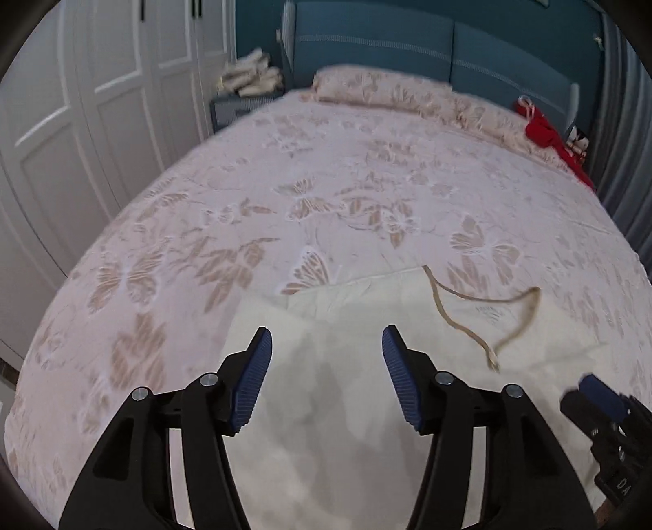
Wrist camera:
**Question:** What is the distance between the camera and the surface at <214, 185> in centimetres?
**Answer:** ~42.9 centimetres.

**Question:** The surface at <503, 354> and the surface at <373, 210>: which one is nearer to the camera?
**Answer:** The surface at <503, 354>.

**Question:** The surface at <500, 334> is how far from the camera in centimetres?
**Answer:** ~23.6 centimetres.

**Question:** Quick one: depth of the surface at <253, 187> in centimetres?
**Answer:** ~42.6 centimetres.

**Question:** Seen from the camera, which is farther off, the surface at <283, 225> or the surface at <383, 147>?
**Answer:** The surface at <383, 147>.

